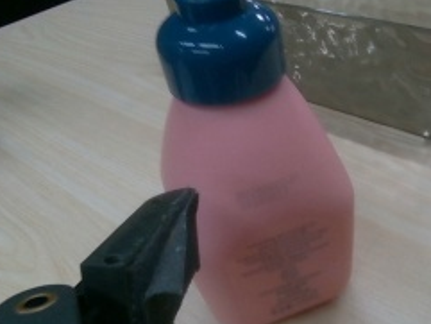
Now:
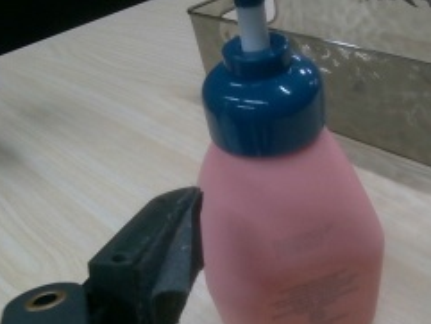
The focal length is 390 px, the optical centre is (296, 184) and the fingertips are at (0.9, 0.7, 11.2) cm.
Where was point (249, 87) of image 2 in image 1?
[204, 32]
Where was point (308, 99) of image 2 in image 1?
[265, 44]
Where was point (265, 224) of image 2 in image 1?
[227, 175]
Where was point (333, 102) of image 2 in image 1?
[310, 73]
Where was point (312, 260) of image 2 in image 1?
[278, 213]
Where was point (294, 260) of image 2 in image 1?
[259, 213]
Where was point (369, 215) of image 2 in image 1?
[335, 167]
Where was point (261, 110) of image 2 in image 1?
[217, 54]
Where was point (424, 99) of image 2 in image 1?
[398, 63]
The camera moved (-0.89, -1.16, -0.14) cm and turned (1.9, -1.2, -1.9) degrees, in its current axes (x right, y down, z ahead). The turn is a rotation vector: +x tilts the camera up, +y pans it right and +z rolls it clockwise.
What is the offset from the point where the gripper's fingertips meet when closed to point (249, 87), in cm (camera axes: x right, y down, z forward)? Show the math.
Same point in image 1: (204, 32)
Lens distortion: small
Without the rotation = (204, 32) rotated by (-1.9, 1.2, 1.9) degrees = (218, 45)
Shift in y = 45 - 87 = -42 px
Pixels from centre = 45 - 184 = -139 px
Depth = (focal length * move down - pixels from centre * move ahead) / shift = (390 * (-1.16) - (-139) * (-0.14)) / (-42) = (-452.4 - 19.46) / (-42) = -471.86 / (-42) = 11.2 cm
Right of the camera = (x - centre x) * depth / focal length = (249 - 296) * 11.2 / 390 = -1.3 cm
Down from the camera = (y - centre y) * depth / focal length = (87 - 184) * 11.2 / 390 = -2.8 cm
Offset = (right, down, depth) - fingertips = (-1.3, -2.8, 11.2) - (0.9, 0.7, 11.2) = (-2.2, -3.5, 0.0) cm
Between the fingers? no
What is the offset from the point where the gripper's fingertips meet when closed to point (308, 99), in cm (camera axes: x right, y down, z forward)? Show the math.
Same point in image 1: (265, 44)
Lens distortion: small
Without the rotation = (265, 44) rotated by (-1.9, 1.2, 1.9) degrees = (278, 58)
Shift in y = 58 - 99 = -41 px
Pixels from centre = 58 - 184 = -126 px
Depth = (focal length * move down - pixels from centre * move ahead) / shift = (390 * (-1.16) - (-126) * (-0.14)) / (-41) = (-452.4 - 17.64) / (-41) = -470.04 / (-41) = 11.5 cm
Right of the camera = (x - centre x) * depth / focal length = (308 - 296) * 11.5 / 390 = 0.4 cm
Down from the camera = (y - centre y) * depth / focal length = (99 - 184) * 11.5 / 390 = -2.5 cm
Offset = (right, down, depth) - fingertips = (0.4, -2.5, 11.5) - (0.9, 0.7, 11.2) = (-0.5, -3.2, 0.3) cm
Between the fingers? no
